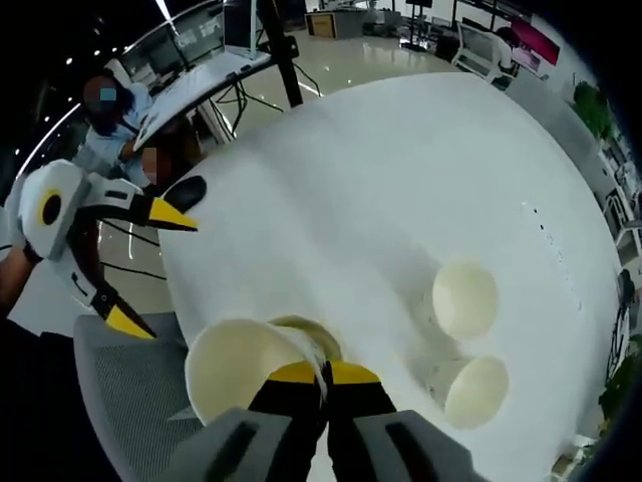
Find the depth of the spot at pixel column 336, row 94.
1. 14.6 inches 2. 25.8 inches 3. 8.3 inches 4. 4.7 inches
1
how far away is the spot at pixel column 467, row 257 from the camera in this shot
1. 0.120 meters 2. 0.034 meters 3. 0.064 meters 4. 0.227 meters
4
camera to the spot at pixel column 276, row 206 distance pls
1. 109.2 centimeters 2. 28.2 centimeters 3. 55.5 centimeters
2
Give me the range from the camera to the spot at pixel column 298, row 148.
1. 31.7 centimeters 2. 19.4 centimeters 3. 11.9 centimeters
1
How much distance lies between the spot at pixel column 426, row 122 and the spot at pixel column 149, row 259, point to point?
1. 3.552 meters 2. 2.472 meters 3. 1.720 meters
3
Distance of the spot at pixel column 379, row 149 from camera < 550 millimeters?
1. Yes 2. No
1
